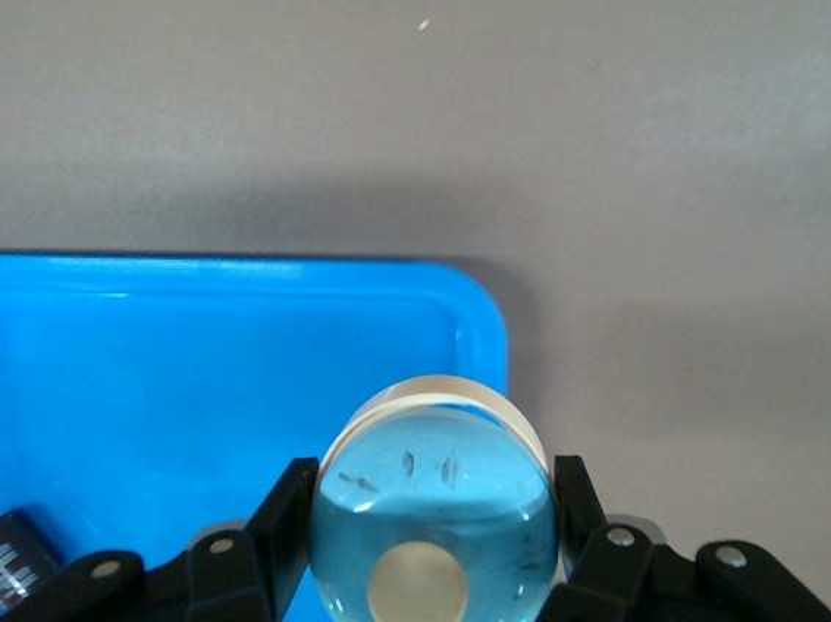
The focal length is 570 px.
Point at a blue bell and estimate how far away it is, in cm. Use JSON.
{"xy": [436, 505], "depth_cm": 11.4}
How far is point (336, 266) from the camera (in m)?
0.245
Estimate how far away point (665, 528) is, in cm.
28.7
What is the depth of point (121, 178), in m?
0.282
